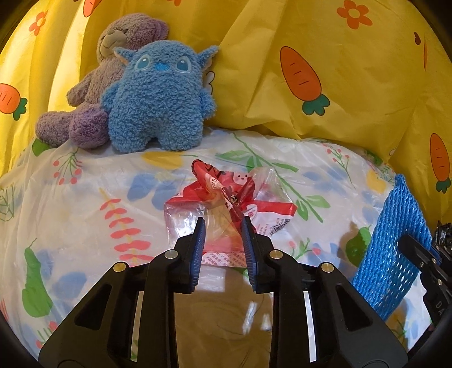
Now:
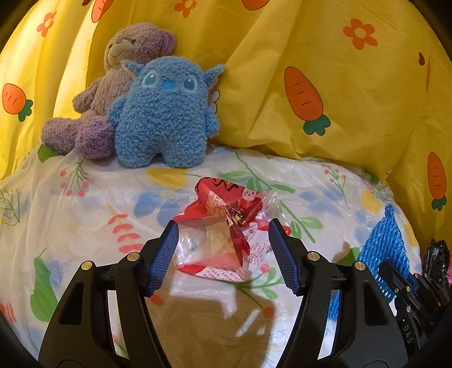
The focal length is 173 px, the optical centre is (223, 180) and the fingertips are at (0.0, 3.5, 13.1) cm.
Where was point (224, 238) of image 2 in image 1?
[226, 222]
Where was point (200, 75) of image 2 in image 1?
[194, 56]
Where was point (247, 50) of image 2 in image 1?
[240, 29]
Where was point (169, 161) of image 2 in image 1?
[164, 144]
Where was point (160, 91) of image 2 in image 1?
[153, 72]
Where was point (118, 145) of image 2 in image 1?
[111, 130]
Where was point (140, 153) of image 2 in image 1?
[134, 137]
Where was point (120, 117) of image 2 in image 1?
[113, 103]
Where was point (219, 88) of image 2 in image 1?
[214, 69]
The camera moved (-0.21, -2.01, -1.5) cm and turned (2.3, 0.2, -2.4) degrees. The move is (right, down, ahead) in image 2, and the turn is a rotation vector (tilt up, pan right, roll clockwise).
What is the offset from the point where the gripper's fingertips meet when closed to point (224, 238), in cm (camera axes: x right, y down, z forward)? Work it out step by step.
Match in image 1: (226, 222)
Lens distortion: too large to triangulate
Depth by eye ≈ 15.5 cm
Right of the camera ≈ 0.0 cm
Down from the camera ≈ 5.4 cm
From the fingertips = (right, down, depth) - fingertips = (0.0, 5.4, 15.5) - (0.0, 3.5, 13.1) = (0.0, 1.9, 2.4) cm
If I closed now, would that point be between the fingertips? no
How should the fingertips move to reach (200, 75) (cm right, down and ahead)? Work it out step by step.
Match in image 1: (194, 56)
Lens distortion: too large to triangulate
Depth by eye ≈ 26.1 cm
Right of the camera ≈ -4.0 cm
Down from the camera ≈ -18.5 cm
From the fingertips = (right, down, depth) - fingertips = (-4.0, -18.5, 26.1) - (0.0, 3.5, 13.1) = (-4.0, -22.0, 13.0) cm
If I closed now, would that point be between the fingertips? no
